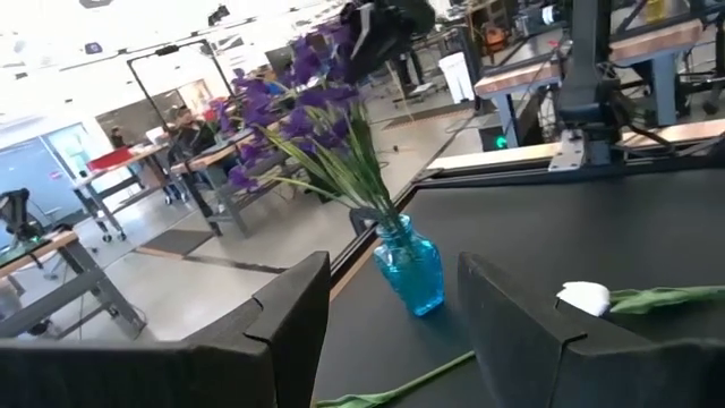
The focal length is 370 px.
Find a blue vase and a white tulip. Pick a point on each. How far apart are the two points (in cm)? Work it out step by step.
Blue vase: pixel (406, 255), depth: about 46.4 cm
White tulip: pixel (585, 295), depth: about 38.3 cm
Difference in the image plane: about 18.2 cm
Depth difference = 46.4 - 38.3 = 8.1 cm
Straight-line distance = sqrt(difference in the image plane^2 + depth difference^2) = sqrt(18.2^2 + 8.1^2) = 19.9 cm
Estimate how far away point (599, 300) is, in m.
0.37
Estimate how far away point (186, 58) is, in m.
4.58
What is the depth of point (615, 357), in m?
0.05
